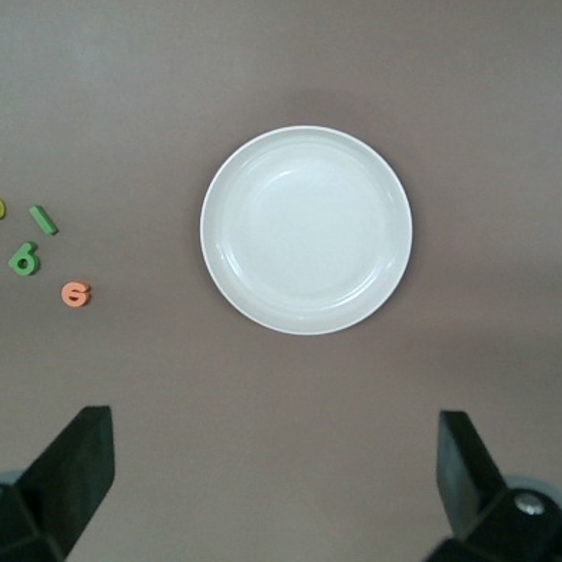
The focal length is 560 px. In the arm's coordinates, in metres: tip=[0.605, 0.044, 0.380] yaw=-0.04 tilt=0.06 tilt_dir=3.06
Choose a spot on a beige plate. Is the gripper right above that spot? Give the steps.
Beige plate: at (306, 229)
Where the gripper would land: (324, 238)
Offset right in the picture ≈ -0.016 m
Offset up in the picture ≈ 0.009 m
Picture right, in the arm's axes = (cos(yaw), sin(yaw)) = (cos(-0.04), sin(-0.04)) = (0.999, -0.040)
Picture up, in the arm's axes = (-sin(yaw), cos(yaw)) = (0.040, 0.999)
Move = offset right × picture right + offset up × picture up = -0.016 × (0.999, -0.040) + 0.009 × (0.040, 0.999) = (-0.016, 0.010) m
New position = tip + move = (0.605, 0.044) + (-0.016, 0.010) = (0.589, 0.054) m
Distance to move = √((-0.016)² + 0.010²) = 0.019 m
Lined up (within 0.02 m)? 0.019 < 0.02, so yes
